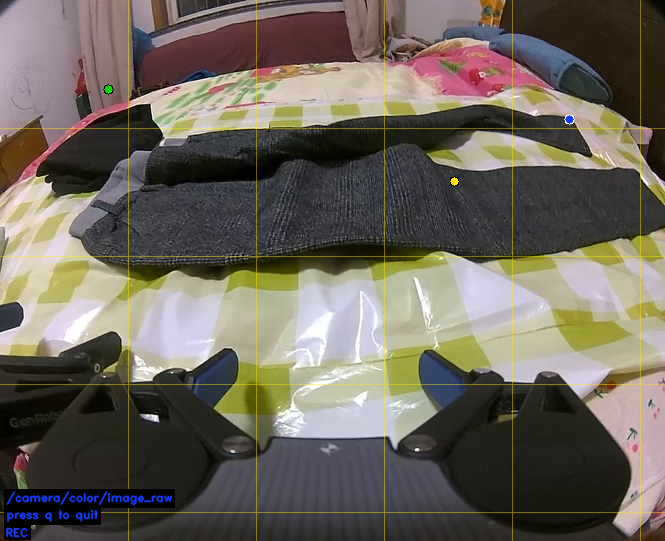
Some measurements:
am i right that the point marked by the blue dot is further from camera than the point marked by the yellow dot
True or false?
True
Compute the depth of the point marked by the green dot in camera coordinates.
1.546 m
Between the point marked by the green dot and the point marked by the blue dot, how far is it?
2.669 m
